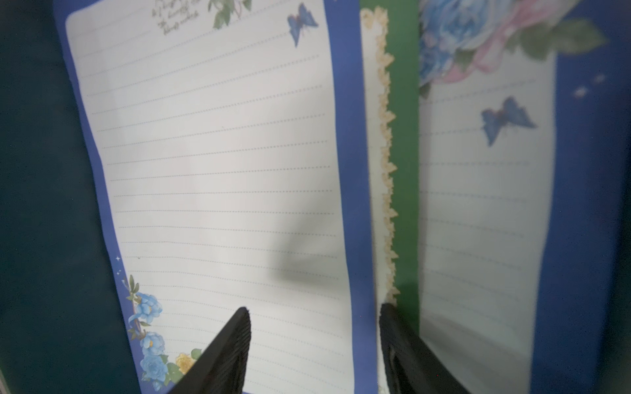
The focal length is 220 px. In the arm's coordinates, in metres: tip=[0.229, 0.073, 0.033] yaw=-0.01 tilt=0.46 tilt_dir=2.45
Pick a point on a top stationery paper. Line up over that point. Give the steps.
Top stationery paper: pixel (218, 153)
Spot straight below the gripper: (319, 307)
Offset right in the picture ≈ -0.051 m
Offset up in the picture ≈ 0.065 m
Picture right, in the arm's axes = (cos(yaw), sin(yaw)) = (cos(-0.01), sin(-0.01)) = (1.000, -0.010)
Picture up, in the arm's axes = (-sin(yaw), cos(yaw)) = (0.010, 1.000)
Move = offset right × picture right + offset up × picture up = -0.051 × (1.000, -0.010) + 0.065 × (0.010, 1.000) = (-0.050, 0.066) m
New position = tip + move = (0.229, 0.073) + (-0.050, 0.066) = (0.179, 0.139) m
Distance to move = √((-0.050)² + 0.066²) = 0.083 m
Lined up before the move (within 0.02 m)? 0.083 ≥ 0.02, so no
